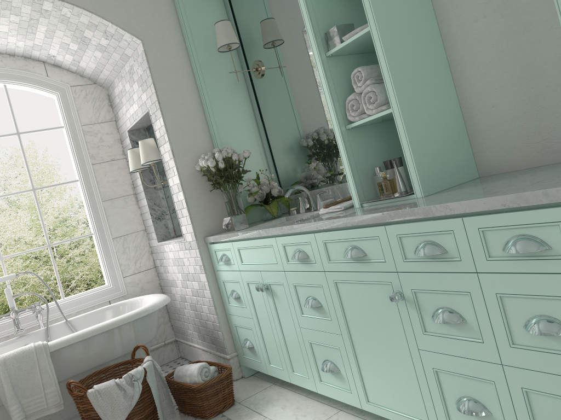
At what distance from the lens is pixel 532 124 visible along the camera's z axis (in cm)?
222

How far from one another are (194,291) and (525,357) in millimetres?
2833

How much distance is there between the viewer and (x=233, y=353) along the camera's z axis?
3.79 metres

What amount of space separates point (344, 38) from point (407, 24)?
32 centimetres

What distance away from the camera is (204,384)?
317 cm

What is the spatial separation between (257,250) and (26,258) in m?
7.14

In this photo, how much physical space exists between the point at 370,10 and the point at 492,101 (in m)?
0.74

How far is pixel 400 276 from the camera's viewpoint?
211 centimetres

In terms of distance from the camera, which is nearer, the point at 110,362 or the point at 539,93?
the point at 539,93

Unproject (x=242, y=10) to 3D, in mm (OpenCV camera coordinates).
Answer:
(-305, -1455, 3940)

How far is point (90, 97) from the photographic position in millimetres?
4680

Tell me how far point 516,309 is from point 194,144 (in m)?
2.76

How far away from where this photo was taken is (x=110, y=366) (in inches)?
132

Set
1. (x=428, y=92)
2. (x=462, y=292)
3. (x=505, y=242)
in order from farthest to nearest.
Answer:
(x=428, y=92) > (x=462, y=292) > (x=505, y=242)

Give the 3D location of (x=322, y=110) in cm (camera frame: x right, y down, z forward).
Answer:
(29, -55, 341)

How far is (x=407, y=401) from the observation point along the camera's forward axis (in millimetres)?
2274

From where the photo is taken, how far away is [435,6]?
8.19ft

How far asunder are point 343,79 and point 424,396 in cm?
166

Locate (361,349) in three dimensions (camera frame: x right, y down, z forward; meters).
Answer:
(0.41, 0.82, 2.48)

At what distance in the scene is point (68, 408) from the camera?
339 cm

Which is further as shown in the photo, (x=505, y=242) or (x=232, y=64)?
(x=232, y=64)

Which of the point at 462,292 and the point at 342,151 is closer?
the point at 462,292

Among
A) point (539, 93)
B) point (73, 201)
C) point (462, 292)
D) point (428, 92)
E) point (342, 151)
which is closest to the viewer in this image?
point (462, 292)
